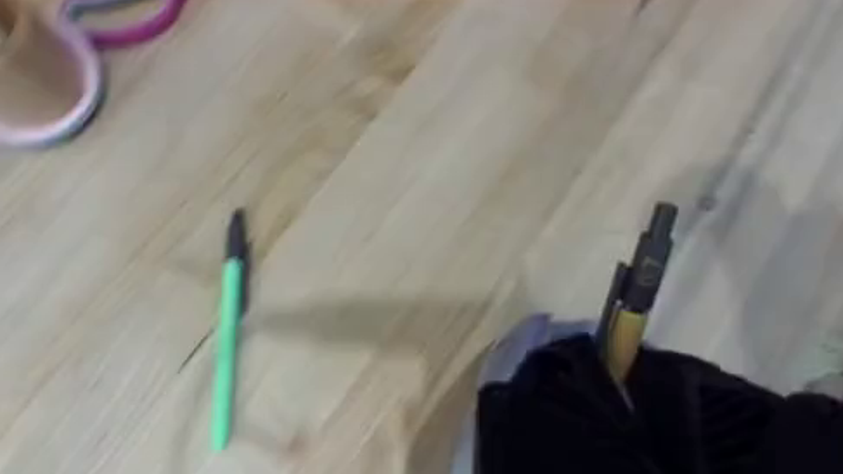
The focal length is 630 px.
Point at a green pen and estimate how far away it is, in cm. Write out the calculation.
Position in the image: (234, 277)
Opposite edges: (222, 449), (240, 209)
Size in the image = sqrt((240 - 222)^2 + (449 - 209)^2) = 241 px
Physical size: about 14.8 cm
Depth = focal length * physical size / size in the image = 630 * 14.8 / 241 = 38.7 cm
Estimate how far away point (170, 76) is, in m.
0.411
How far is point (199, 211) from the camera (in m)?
0.400
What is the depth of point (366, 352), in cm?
40.1
